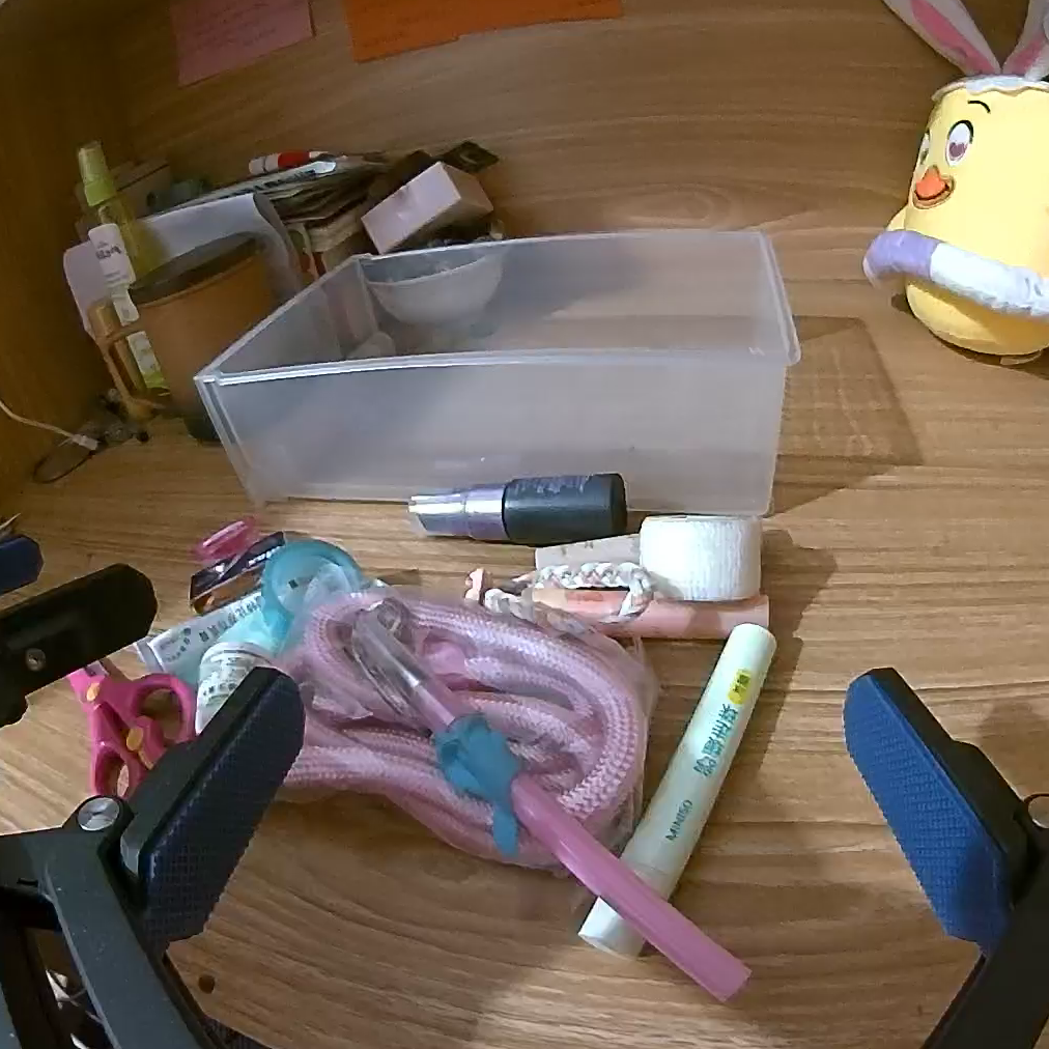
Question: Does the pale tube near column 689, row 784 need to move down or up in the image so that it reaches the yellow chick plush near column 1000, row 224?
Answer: up

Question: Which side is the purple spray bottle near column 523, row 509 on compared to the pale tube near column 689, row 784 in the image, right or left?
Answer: left

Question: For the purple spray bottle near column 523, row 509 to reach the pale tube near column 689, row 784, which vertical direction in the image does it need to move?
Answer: down

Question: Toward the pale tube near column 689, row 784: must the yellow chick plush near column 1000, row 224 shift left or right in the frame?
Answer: left

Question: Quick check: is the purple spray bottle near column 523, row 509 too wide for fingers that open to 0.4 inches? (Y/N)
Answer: Y.

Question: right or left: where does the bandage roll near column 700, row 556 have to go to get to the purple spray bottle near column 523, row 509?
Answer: left

